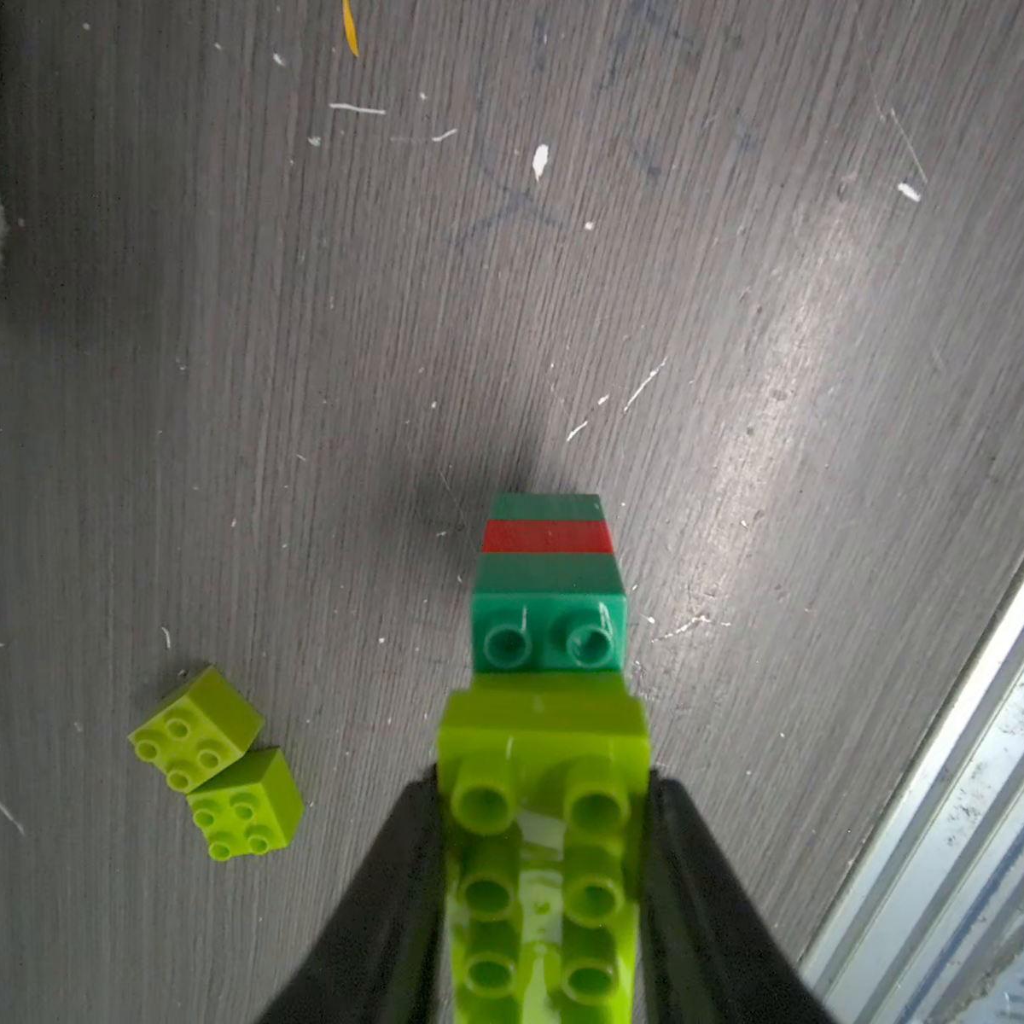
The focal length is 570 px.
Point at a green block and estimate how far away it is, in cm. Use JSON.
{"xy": [201, 730], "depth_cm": 21.6}
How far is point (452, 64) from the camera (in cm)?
16.8
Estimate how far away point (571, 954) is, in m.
0.083
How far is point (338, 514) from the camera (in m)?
0.210
